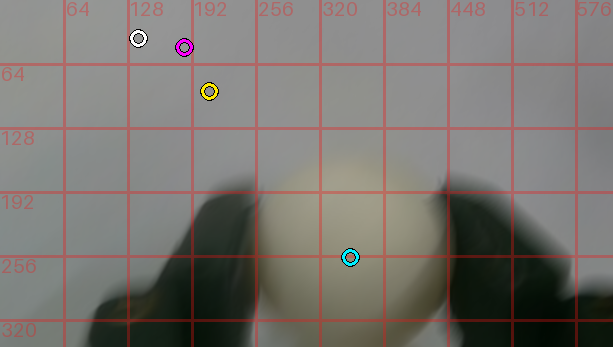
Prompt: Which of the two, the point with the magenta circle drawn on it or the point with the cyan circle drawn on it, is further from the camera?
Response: The point with the magenta circle drawn on it

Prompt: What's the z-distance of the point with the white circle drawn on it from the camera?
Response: 22.0 centimeters

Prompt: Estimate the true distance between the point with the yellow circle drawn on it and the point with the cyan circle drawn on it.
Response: 15.0 centimeters

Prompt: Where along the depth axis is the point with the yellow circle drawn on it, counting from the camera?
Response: 20.5 centimeters

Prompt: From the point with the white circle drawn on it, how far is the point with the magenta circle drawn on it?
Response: 2.2 centimeters

